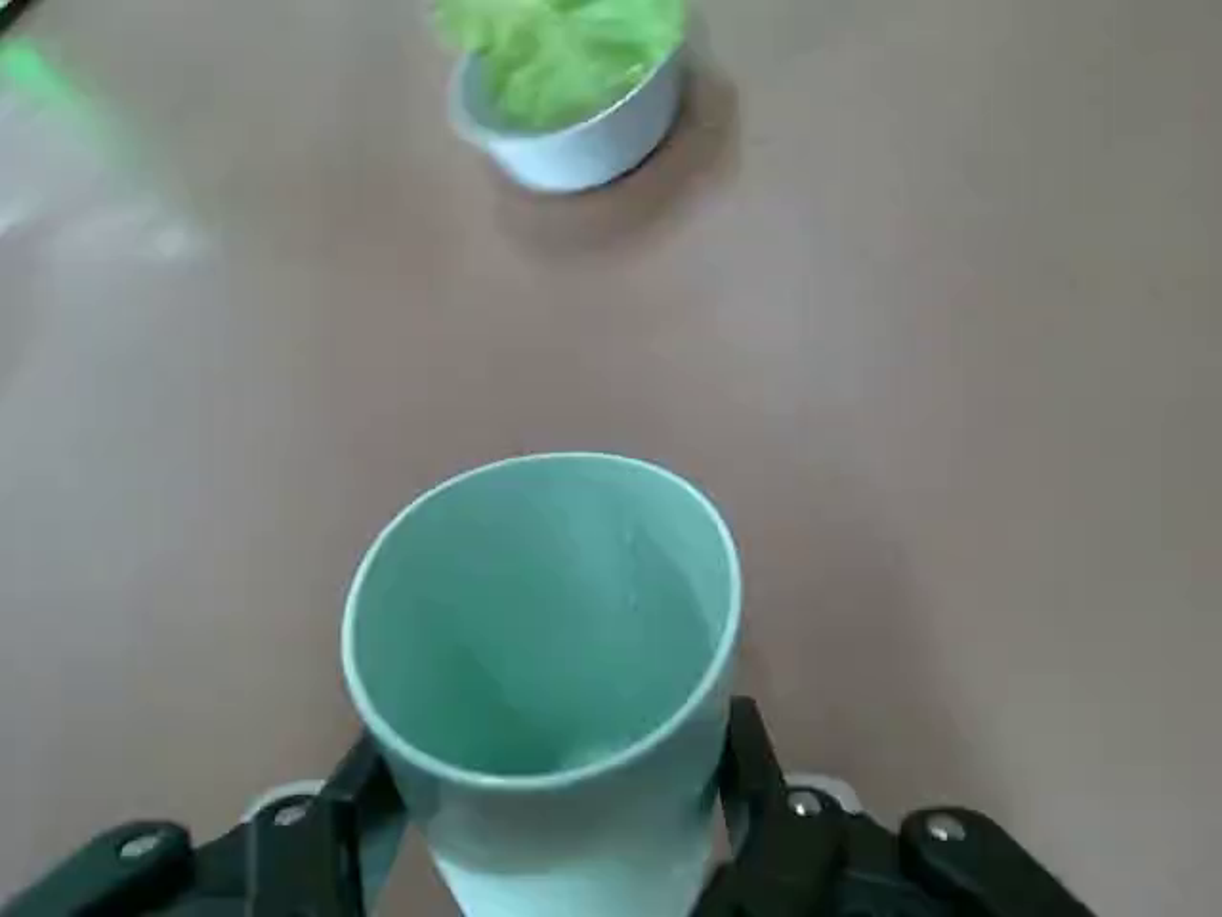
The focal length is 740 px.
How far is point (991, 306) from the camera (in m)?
0.28
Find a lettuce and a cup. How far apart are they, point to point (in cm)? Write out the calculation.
Lettuce: pixel (558, 58), depth ≈ 36.2 cm
Cup: pixel (541, 616), depth ≈ 16.6 cm
Offset across the image ≈ 23.4 cm
Depth offset = 36.2 − 16.6 = 19.6 cm
Total distance = √(offset across the image² + depth offset²) = √(23.4² + 19.6²) = 30.5 cm
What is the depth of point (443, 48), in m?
0.48
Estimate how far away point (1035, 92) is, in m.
0.32
